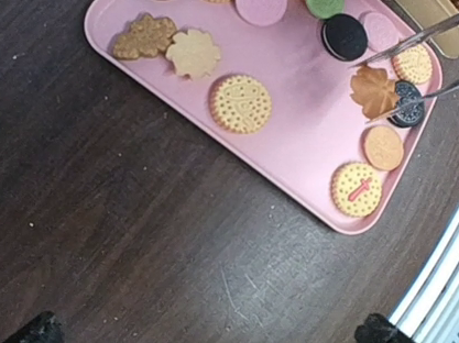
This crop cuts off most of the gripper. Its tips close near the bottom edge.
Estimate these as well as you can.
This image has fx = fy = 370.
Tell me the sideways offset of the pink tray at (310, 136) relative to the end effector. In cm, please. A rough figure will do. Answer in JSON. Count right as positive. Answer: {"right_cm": 9}
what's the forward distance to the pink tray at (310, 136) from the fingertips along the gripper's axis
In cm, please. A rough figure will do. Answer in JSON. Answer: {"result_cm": 22}
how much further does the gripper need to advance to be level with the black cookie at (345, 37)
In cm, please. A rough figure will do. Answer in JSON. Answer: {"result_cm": 27}
